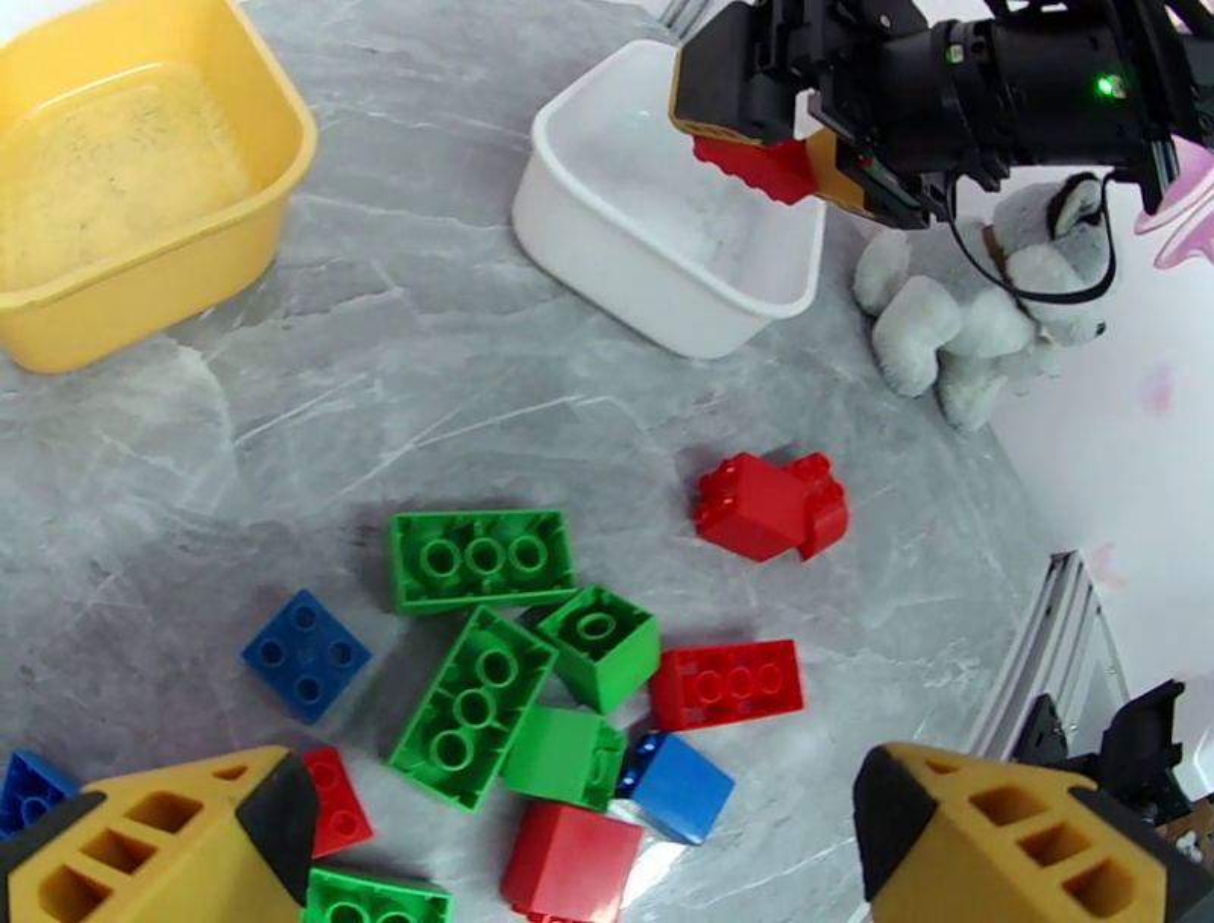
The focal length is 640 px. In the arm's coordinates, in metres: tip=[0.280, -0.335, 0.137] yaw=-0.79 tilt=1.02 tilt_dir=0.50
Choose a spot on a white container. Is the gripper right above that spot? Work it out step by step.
White container: pixel (607, 245)
Going straight down, the gripper lands at: (443, 778)
Offset right in the image ≈ 0.042 m
Offset up in the image ≈ 0.216 m
Image right, in the arm's axes = (cos(yaw), sin(yaw)) = (cos(-0.79), sin(-0.79)) = (0.704, -0.710)
Image up, in the arm's axes = (-sin(yaw), cos(yaw)) = (0.710, 0.704)
Move = offset right × image right + offset up × image up = 0.042 × (0.704, -0.710) + 0.216 × (0.710, 0.704) = (0.183, 0.122) m
New position = tip + move = (0.280, -0.335) + (0.183, 0.122) = (0.463, -0.213) m
Distance to move = √(0.183² + 0.122²) = 0.220 m
Lined up (within 0.02 m)? 0.220 ≥ 0.02, so no
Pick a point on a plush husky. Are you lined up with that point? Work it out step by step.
Plush husky: pixel (971, 305)
Going straight down, the gripper lands at: (443, 778)
Offset right in the image ≈ 0.304 m
Offset up in the image ≈ 0.271 m
Image right, in the arm's axes = (cos(yaw), sin(yaw)) = (cos(-0.79), sin(-0.79)) = (0.704, -0.710)
Image up, in the arm's axes = (-sin(yaw), cos(yaw)) = (0.710, 0.704)
Move = offset right × image right + offset up × image up = 0.304 × (0.704, -0.710) + 0.271 × (0.710, 0.704) = (0.406, -0.025) m
New position = tip + move = (0.280, -0.335) + (0.406, -0.025) = (0.686, -0.360) m
Distance to move = √(0.406² + (-0.025)²) = 0.407 m
Lined up (within 0.02 m)? 0.407 ≥ 0.02, so no
